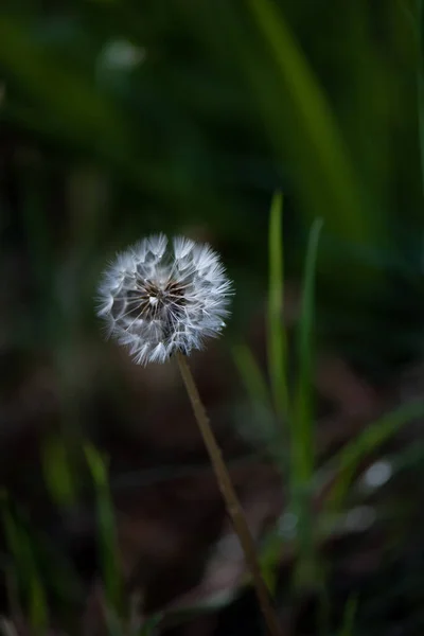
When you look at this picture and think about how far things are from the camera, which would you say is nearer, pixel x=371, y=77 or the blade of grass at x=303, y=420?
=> The blade of grass at x=303, y=420
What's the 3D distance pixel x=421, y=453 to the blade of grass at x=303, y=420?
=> Approximately 0.051 m
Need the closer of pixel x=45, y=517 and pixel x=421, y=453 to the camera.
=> Pixel x=421, y=453
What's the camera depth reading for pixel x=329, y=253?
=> Approximately 0.537 m
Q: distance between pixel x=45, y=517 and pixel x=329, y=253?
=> Approximately 0.161 m
